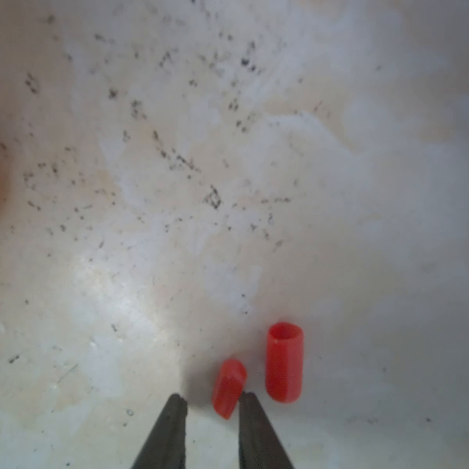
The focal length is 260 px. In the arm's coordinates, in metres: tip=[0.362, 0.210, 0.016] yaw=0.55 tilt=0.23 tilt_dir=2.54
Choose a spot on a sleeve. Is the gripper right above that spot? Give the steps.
Sleeve: pixel (228, 387)
Spot straight below the gripper: (215, 396)
Offset right in the image ≈ 0.005 m
Offset up in the image ≈ 0.005 m
Image right, in the arm's axes = (cos(yaw), sin(yaw)) = (cos(0.55), sin(0.55)) = (0.853, 0.523)
Image up, in the arm's axes = (-sin(yaw), cos(yaw)) = (-0.523, 0.853)
Move = offset right × image right + offset up × image up = 0.005 × (0.853, 0.523) + 0.005 × (-0.523, 0.853) = (0.002, 0.007) m
Target = tip + move = (0.362, 0.210) + (0.002, 0.007) = (0.364, 0.217) m
Distance to move = √(0.002² + 0.007²) = 0.007 m
Lined up (within 0.02 m)? 0.007 < 0.02, so yes
